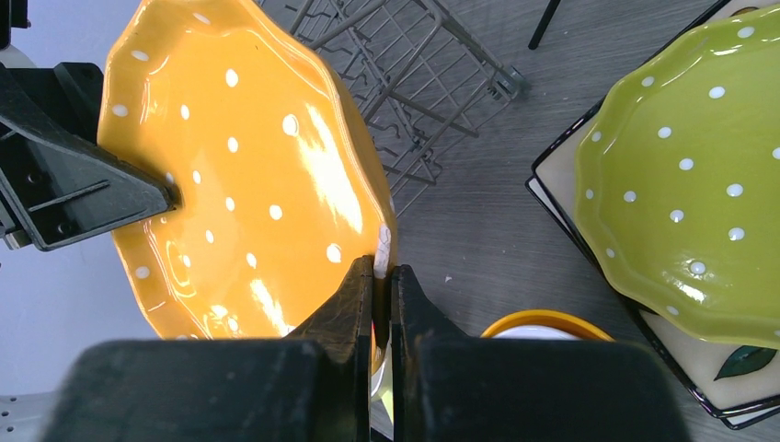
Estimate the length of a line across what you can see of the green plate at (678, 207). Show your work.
Actual span ~ 18.1 cm
Edges: (677, 40), (677, 325)
Span in pixels = 325 - 40 = 285 px
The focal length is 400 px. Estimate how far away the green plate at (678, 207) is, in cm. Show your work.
Depth = focal length * actual span / span in pixels = 400 * 18.1 / 285 = 25.4 cm
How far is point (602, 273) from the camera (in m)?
0.279
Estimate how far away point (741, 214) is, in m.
0.233
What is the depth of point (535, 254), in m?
0.358
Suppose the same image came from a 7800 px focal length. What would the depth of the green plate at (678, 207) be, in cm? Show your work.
Depth = focal length * actual span / span in pixels = 7800 * 18.1 / 285 = 495.4 cm
